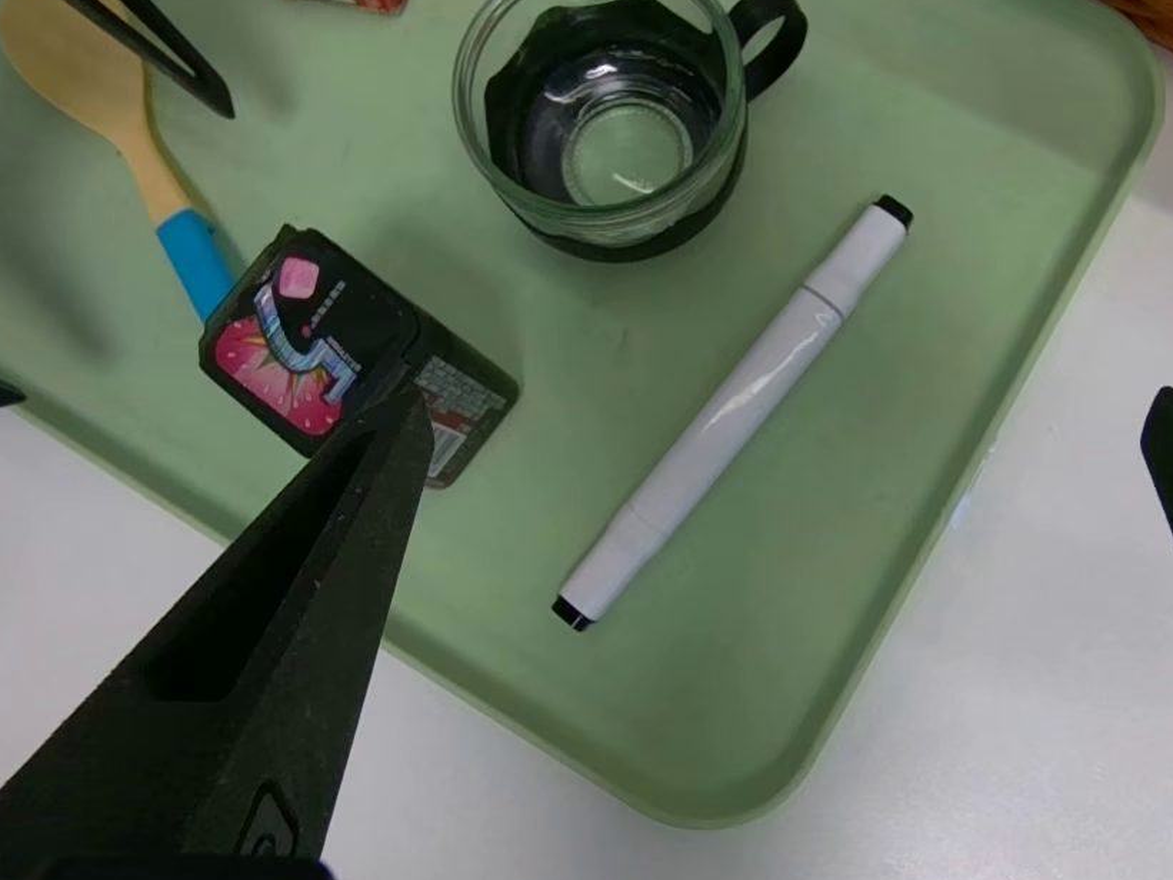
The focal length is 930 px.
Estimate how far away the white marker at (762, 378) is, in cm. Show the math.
True span ~ 15.4 cm
Opposite edges: (566, 622), (902, 205)
Span in the image = sqrt((902 - 566)**2 + (622 - 205)**2) = 536 px
Distance = focal length * true span / span in the image = 930 * 15.4 / 536 = 26.7 cm
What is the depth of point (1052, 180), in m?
0.28
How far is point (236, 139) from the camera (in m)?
0.30
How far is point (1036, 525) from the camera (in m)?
0.27
